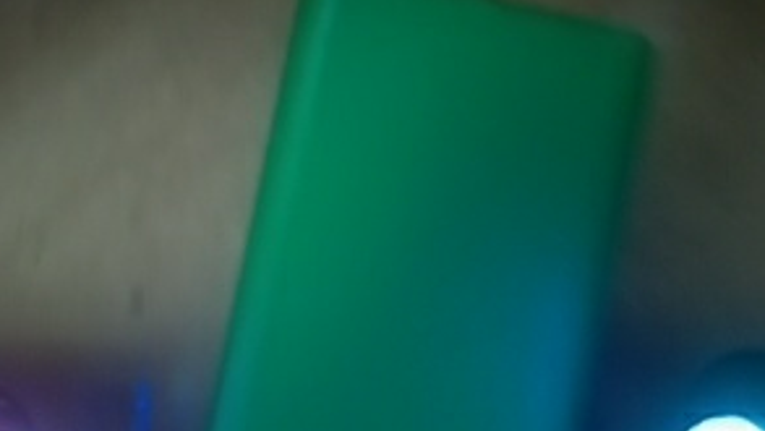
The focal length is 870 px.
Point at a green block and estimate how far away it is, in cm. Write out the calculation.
Location: (455, 131)
Opposite edges: (231, 327), (578, 402)
Size in the image = √((578 - 231)² + (402 - 327)²) = 355 px
Real size ≈ 3.2 cm
Distance from the camera = focal length · real size / size in the image = 870 · 3.2 / 355 = 7.8 cm
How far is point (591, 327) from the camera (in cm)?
7.7
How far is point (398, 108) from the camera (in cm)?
7.7
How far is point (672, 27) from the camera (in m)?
0.09
